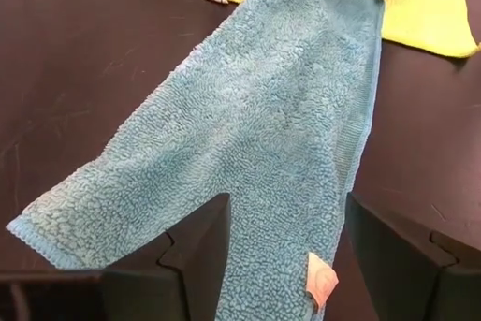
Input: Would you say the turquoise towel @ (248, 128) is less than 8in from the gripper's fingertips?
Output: Yes.
